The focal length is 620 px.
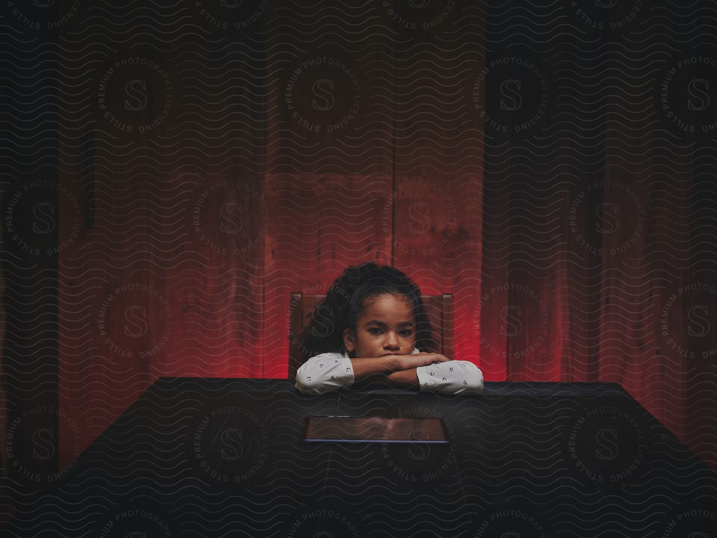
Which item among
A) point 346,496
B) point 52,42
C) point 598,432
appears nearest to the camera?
point 346,496

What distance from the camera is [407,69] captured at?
260cm

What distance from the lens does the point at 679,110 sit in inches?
101

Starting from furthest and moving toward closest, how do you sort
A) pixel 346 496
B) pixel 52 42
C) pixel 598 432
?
pixel 52 42, pixel 598 432, pixel 346 496

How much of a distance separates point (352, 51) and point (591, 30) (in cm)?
100

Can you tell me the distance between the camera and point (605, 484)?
3.87 feet

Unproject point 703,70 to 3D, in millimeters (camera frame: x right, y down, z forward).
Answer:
(1440, -828, 2550)

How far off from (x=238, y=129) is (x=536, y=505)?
6.63 feet

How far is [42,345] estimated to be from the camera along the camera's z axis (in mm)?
2637

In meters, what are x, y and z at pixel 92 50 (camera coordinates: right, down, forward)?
(-1.12, -0.92, 2.63)

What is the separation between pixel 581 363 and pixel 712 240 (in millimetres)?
755

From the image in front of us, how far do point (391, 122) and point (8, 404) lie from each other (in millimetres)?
1914

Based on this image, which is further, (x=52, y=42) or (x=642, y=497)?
(x=52, y=42)

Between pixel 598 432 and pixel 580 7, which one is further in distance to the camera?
pixel 580 7

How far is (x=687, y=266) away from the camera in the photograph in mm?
2611

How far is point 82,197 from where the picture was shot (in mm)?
2657

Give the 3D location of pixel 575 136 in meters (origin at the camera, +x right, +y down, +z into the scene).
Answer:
(0.93, -0.57, 2.63)

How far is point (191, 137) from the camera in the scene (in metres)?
2.63

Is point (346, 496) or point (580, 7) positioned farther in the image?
point (580, 7)

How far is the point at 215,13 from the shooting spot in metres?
2.58

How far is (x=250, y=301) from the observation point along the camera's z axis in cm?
270

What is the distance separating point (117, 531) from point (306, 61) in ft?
6.81

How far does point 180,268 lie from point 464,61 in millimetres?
1495
